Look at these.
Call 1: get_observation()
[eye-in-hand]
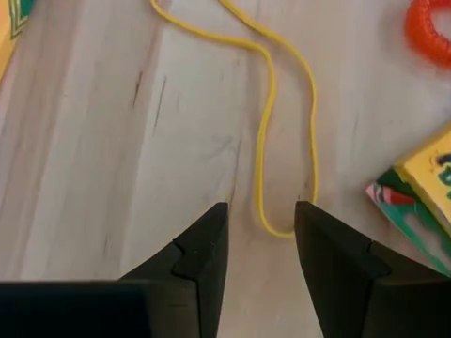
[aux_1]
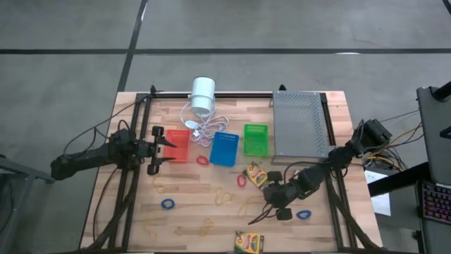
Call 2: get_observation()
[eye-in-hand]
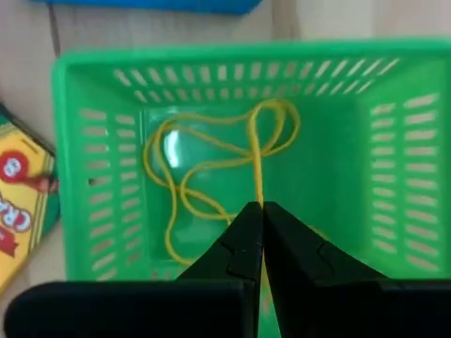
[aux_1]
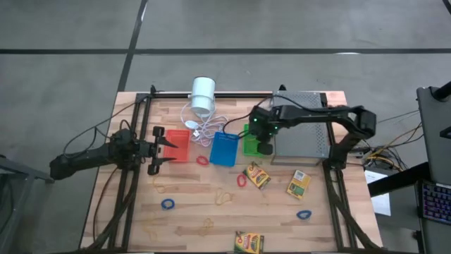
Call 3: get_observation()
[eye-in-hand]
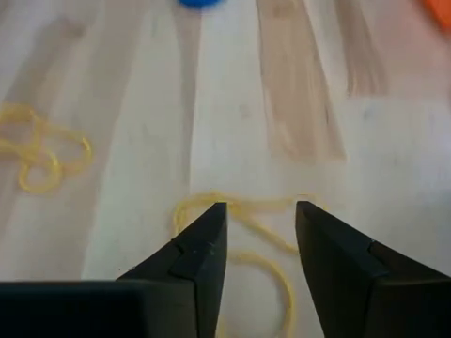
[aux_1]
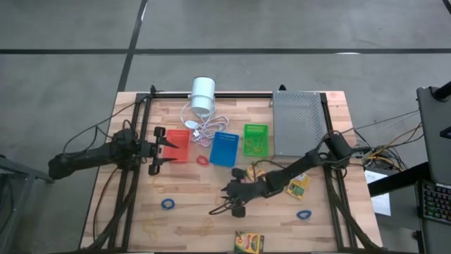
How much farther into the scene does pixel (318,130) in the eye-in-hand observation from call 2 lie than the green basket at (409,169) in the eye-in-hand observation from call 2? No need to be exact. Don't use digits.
thirty-four millimetres
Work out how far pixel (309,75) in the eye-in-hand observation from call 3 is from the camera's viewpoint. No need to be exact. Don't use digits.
two hundred seven millimetres
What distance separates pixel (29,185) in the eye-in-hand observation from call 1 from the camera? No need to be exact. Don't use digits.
one hundred forty-eight millimetres
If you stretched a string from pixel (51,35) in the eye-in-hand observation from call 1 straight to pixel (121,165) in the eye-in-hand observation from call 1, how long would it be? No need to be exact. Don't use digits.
seventy-nine millimetres
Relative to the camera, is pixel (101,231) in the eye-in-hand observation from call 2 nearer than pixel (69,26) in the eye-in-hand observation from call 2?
yes
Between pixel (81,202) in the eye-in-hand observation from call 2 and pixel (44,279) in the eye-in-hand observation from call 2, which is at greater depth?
pixel (44,279) in the eye-in-hand observation from call 2
